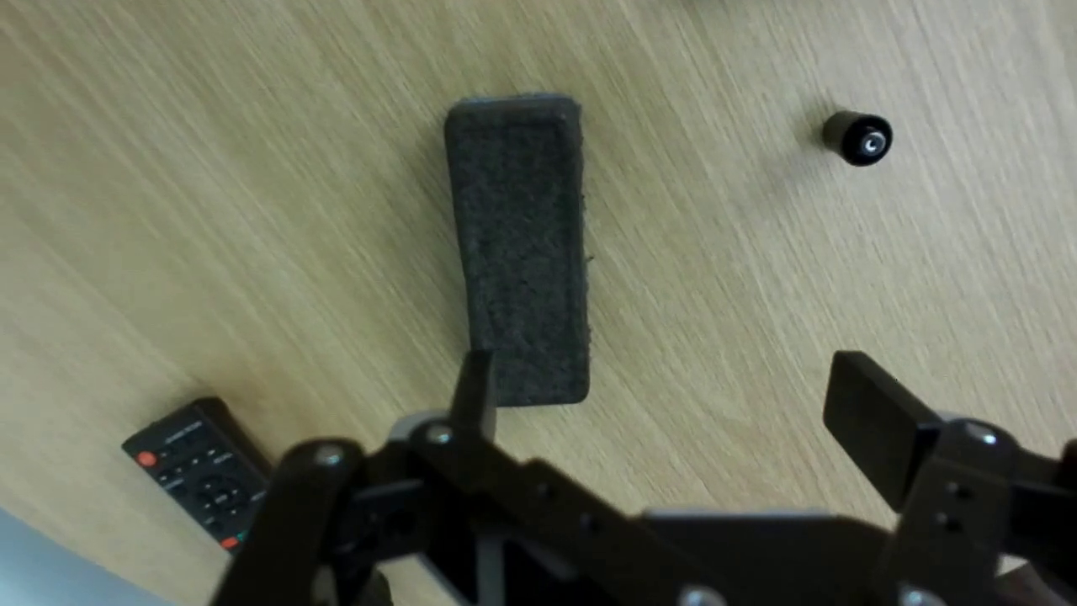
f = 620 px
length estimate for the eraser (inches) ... 5.0
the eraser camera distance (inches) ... 9.4
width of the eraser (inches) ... 1.9
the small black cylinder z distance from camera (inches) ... 8.6
